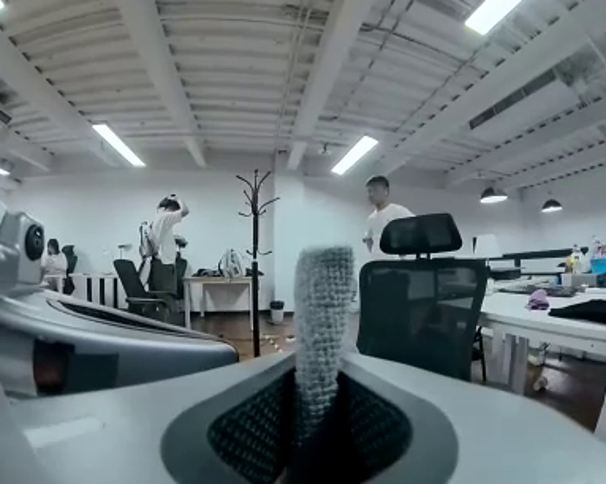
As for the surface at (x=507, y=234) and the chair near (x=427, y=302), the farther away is the surface at (x=507, y=234).
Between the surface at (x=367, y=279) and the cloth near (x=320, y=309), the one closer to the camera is the cloth near (x=320, y=309).
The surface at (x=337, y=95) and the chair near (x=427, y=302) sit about 9.1 ft from each other.
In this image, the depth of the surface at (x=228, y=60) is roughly 6.7 ft.
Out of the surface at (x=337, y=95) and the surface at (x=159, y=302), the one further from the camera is the surface at (x=337, y=95).
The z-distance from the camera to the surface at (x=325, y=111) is 9.8 ft.
